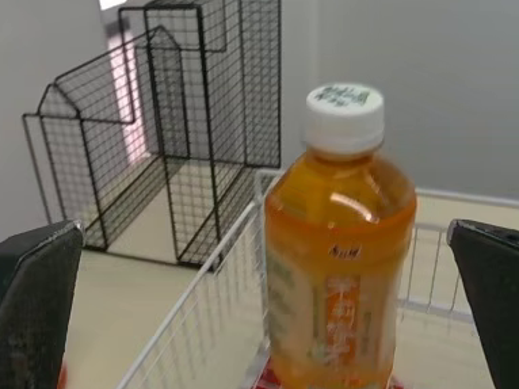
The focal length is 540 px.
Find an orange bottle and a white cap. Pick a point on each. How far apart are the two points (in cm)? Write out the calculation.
Orange bottle: pixel (342, 208), depth ≈ 18.7 cm
White cap: pixel (344, 124), depth ≈ 18.4 cm
Offset in the image plane ≈ 2.9 cm
Depth offset = 18.7 − 18.4 = 0.3 cm
Total distance = √(offset in the image plane² + depth offset²) = √(2.9² + 0.3²) = 2.9 cm
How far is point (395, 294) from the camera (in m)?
0.210
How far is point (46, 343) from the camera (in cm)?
8.1
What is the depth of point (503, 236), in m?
0.086
